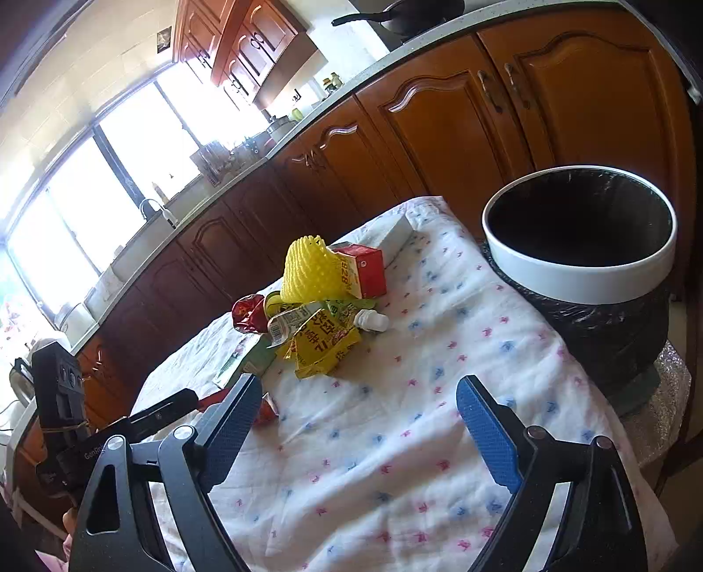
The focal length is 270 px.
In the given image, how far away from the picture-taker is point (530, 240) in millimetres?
262

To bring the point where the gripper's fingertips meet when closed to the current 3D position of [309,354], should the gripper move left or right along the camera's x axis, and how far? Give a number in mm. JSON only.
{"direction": "left", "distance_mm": 41}

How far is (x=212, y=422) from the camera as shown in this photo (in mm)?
78

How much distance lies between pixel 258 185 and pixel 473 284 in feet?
5.05

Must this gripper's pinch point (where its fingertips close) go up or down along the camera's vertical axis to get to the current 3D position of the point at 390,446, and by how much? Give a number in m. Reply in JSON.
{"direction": "down", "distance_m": 0.053}

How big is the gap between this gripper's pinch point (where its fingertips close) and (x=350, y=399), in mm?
85

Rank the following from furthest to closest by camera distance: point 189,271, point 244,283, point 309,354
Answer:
point 244,283
point 189,271
point 309,354

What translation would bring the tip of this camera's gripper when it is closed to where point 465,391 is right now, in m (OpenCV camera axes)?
(0.045, 0.001, -0.025)

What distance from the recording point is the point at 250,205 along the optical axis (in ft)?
4.68

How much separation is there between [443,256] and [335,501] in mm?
241

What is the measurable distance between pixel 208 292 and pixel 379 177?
1127 millimetres

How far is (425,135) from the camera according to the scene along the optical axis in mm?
657

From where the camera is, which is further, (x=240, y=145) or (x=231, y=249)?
(x=240, y=145)

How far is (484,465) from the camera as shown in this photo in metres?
0.12

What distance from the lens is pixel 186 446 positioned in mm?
63

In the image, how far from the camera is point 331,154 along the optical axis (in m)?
1.01

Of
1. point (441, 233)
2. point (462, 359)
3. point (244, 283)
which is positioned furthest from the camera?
point (244, 283)

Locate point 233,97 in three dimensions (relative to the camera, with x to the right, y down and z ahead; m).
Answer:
(-0.965, -1.596, 1.503)

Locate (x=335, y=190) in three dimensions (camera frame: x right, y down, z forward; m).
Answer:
(-0.103, -0.526, 1.212)

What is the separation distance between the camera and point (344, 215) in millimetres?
1339

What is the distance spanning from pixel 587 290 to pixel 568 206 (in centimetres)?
18.6

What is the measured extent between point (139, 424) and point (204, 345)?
410mm

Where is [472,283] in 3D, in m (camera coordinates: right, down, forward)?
(0.098, -0.016, 0.216)

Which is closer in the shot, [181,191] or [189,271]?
[189,271]

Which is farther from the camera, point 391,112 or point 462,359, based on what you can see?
point 391,112

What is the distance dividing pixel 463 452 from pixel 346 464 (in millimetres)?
80

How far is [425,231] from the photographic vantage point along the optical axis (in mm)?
329
